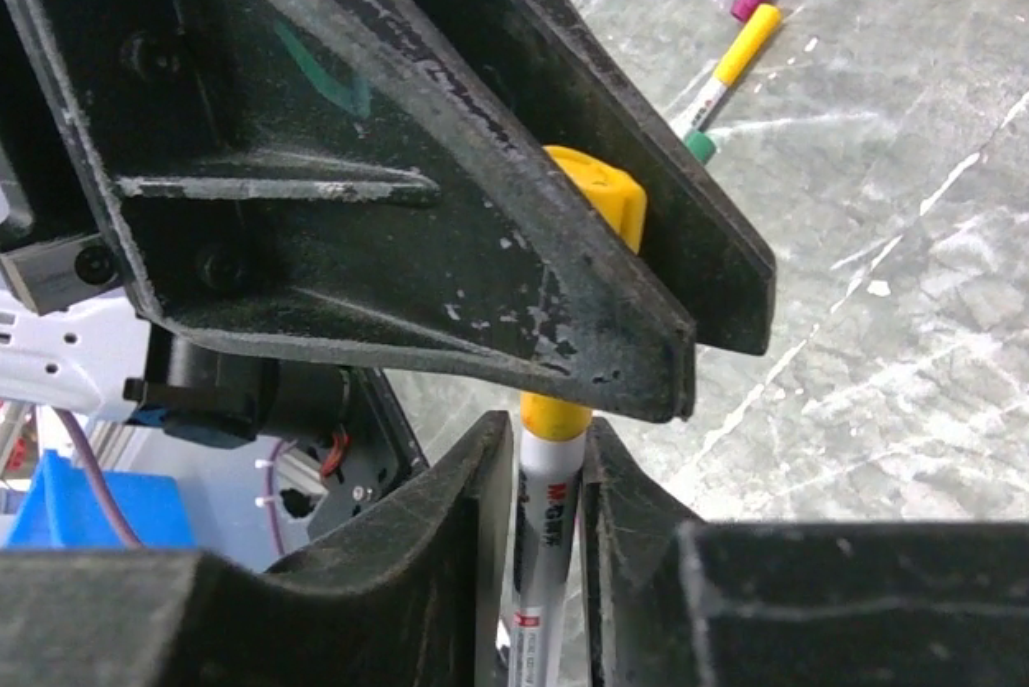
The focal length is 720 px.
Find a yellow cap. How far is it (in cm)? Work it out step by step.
Position in the image: (766, 15)
Edges: (720, 82), (773, 7)
Apparent size = √((773 − 720)² + (82 − 7)²) = 92 px
True size ≈ 4.3 cm
Depth = focal length × true size ÷ apparent size = 720 × 4.3 ÷ 92 = 33.7 cm
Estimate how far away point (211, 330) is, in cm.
10.4
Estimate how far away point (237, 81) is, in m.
0.10
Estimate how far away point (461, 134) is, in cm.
7.7
